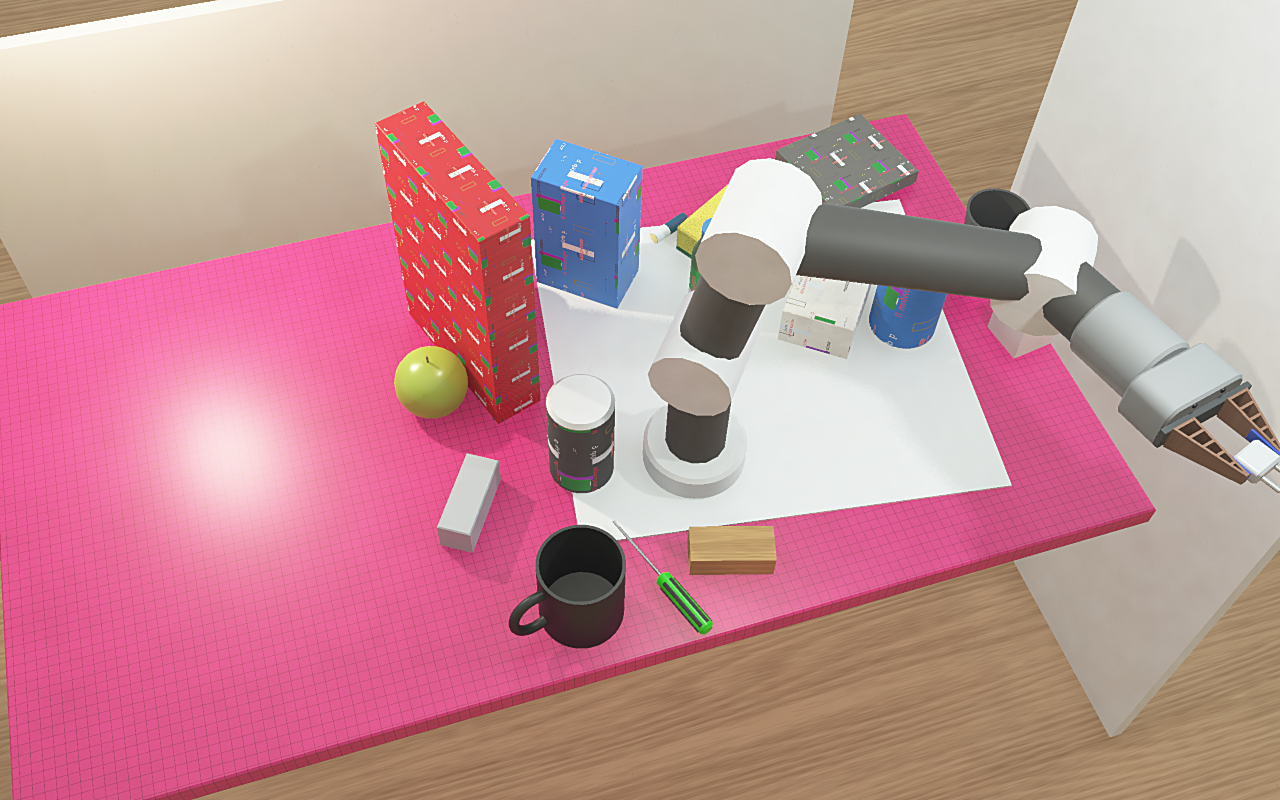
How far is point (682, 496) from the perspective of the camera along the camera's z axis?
133.6cm

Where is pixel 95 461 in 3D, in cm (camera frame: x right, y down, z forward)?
(-55.6, 6.3, 135.1)

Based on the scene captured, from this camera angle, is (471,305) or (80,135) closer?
(471,305)

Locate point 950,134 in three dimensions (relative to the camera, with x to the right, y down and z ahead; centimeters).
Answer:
(65.1, -55.7, 277.3)

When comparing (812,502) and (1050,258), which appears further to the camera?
(812,502)

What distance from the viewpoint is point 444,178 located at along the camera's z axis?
1.203 metres

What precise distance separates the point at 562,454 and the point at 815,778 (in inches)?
35.78

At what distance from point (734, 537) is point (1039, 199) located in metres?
0.829

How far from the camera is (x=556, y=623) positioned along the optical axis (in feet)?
3.988

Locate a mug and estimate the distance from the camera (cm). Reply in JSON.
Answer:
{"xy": [577, 578], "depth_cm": 128.3}

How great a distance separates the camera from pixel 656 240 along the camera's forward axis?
5.035ft

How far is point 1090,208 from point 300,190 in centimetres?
103.4

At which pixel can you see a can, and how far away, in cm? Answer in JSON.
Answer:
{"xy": [581, 433], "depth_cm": 124.8}

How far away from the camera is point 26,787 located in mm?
1154

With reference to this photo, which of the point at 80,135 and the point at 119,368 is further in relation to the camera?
the point at 80,135

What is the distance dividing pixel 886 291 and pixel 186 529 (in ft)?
2.485

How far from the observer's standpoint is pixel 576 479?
1315 mm

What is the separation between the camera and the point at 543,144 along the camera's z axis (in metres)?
1.811

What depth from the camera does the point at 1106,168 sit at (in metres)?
1.666
